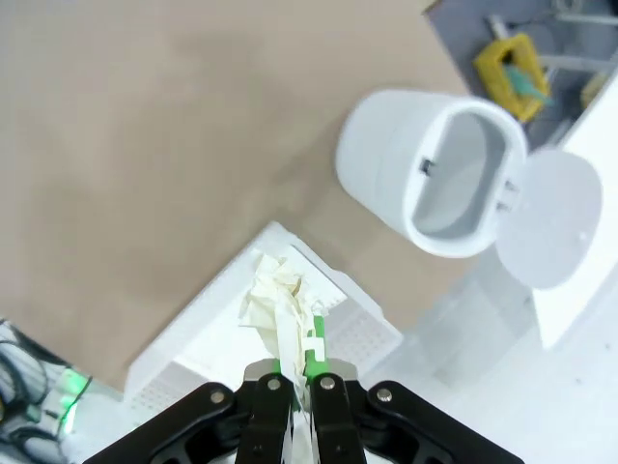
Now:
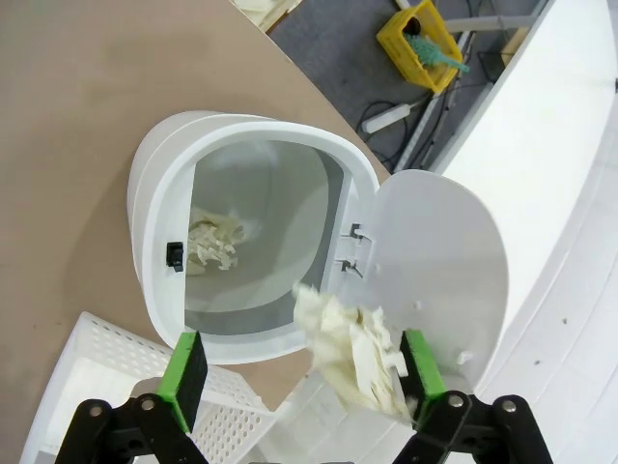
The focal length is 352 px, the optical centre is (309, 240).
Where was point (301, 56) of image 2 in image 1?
hidden
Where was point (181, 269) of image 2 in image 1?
[428, 176]
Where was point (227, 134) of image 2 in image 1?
[469, 103]
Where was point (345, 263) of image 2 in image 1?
[499, 204]
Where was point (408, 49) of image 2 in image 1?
[501, 77]
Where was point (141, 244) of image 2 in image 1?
[411, 151]
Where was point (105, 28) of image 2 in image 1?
[344, 12]
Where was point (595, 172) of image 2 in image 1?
out of view
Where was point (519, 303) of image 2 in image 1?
[573, 317]
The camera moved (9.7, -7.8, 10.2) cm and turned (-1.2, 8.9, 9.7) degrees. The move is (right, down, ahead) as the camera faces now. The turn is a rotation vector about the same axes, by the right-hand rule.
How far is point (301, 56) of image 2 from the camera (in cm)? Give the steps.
In image 1: hidden, so can't triangulate
Estimated depth ≈ 116.0 cm
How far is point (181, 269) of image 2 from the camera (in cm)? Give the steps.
In image 1: (428, 176)
Lens distortion: too large to triangulate
Estimated depth ≈ 15.4 cm
